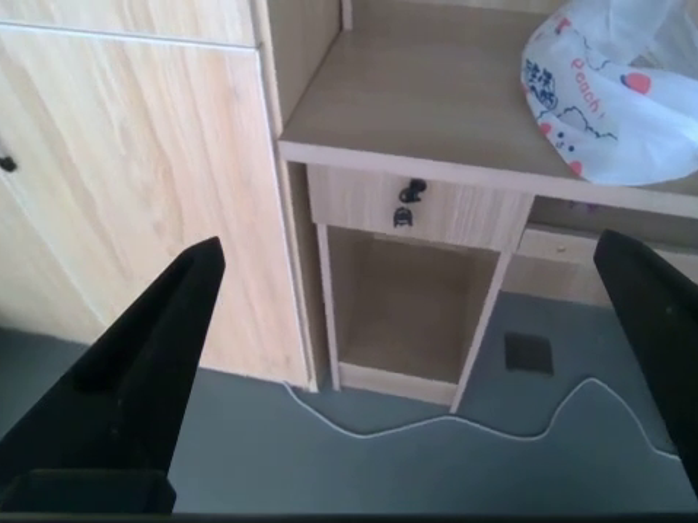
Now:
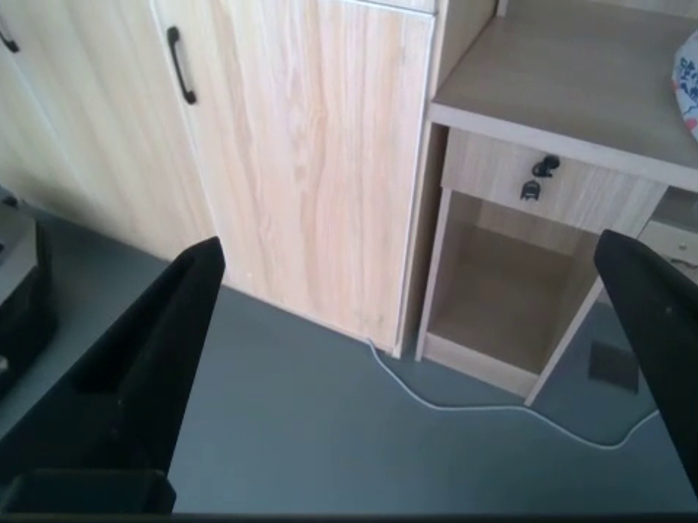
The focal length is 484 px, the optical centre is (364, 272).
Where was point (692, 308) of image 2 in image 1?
on the gripper
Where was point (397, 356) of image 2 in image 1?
[314, 390]
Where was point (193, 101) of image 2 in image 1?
[11, 168]
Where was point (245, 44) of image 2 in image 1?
[54, 99]
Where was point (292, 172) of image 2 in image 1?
[150, 229]
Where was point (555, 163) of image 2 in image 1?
[422, 187]
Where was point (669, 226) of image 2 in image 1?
[545, 232]
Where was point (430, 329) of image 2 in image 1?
[342, 359]
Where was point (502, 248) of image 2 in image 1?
[402, 257]
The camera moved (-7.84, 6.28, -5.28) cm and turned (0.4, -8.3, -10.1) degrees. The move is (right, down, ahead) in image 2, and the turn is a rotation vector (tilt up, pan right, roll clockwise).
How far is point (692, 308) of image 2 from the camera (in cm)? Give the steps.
Match in image 1: it moves with the camera, so can't triangulate
Depth ≈ 9.8 cm
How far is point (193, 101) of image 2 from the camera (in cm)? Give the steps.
Match in image 1: (11, 168)
Lens distortion: small
Without the rotation = (11, 168) rotated by (-0.4, 8.3, 10.1) degrees = (130, 131)
Shift in x = 130 − 193 = -63 px
Pixels from centre = 130 − 364 = -234 px
Depth = (focal length × move right − pixels from centre × move ahead) / shift = (484 × (-7.84) − (-234) × (-5.28)) / (-63) = (-3794.56 − 1235.52) / (-63) = -5030.08 / (-63) = 79.8 cm
